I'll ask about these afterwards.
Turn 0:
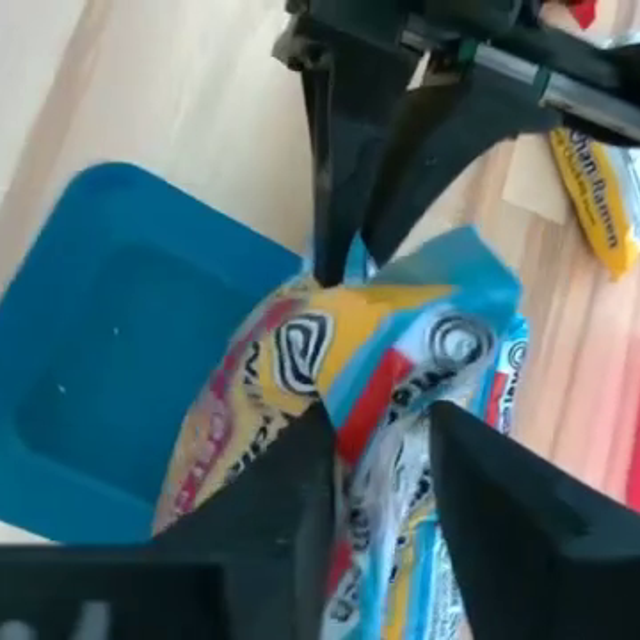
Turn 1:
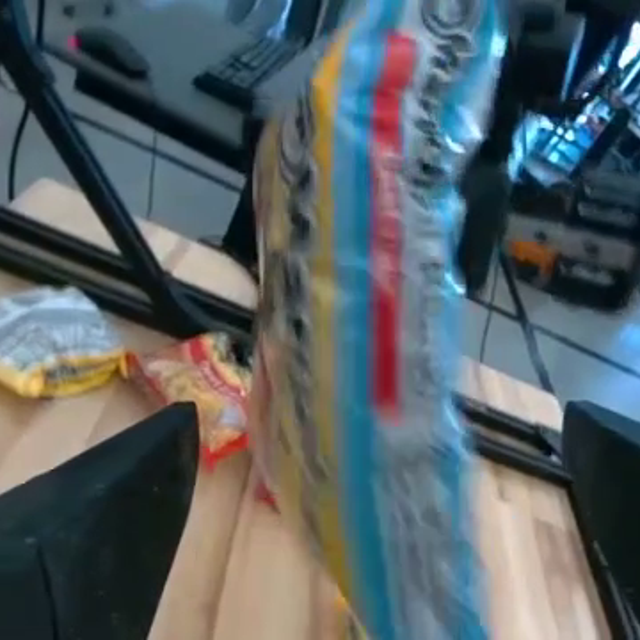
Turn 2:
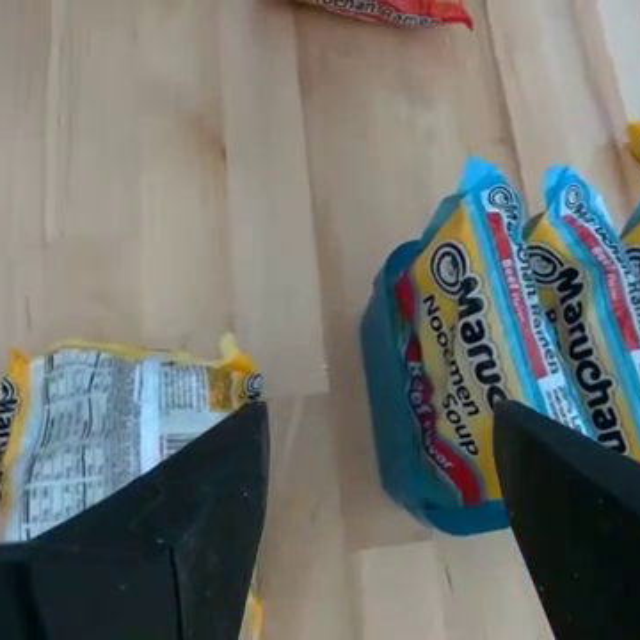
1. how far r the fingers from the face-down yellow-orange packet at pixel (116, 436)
6.0 inches.
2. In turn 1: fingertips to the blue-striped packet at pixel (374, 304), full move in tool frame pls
0.1 inches to the left / 0.7 inches up / 0.7 inches forward.
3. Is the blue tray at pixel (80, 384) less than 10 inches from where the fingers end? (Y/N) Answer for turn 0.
Y.
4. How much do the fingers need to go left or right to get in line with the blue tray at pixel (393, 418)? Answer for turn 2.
0.6 inches to the right.
